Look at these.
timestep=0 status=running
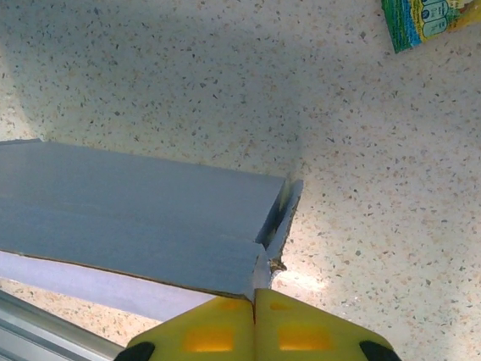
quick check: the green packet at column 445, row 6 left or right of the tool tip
right

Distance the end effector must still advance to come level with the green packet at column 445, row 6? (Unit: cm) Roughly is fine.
13

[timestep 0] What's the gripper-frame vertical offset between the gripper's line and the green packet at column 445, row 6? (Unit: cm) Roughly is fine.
8 up

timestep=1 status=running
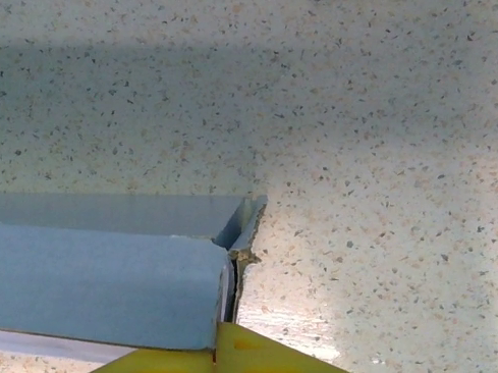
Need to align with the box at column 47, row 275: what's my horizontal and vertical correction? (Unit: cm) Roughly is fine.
4 left, 2 up

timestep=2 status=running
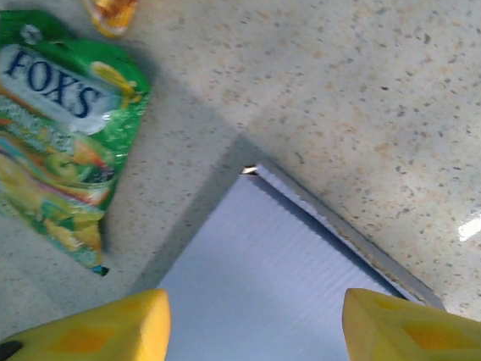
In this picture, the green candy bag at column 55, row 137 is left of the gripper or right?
left

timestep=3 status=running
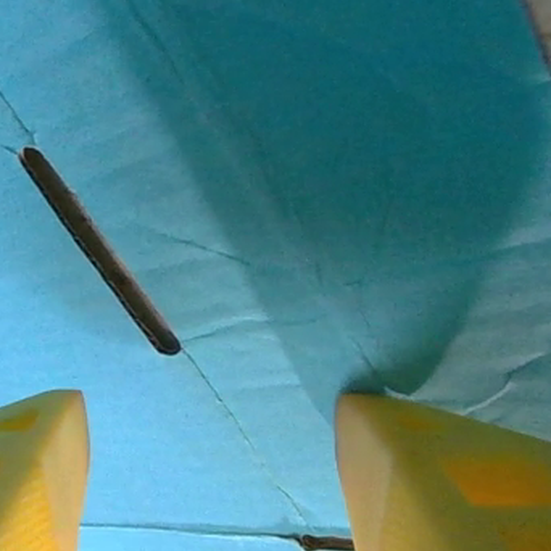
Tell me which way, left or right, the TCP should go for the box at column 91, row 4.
left

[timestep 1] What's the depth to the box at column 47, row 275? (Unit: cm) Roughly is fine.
9

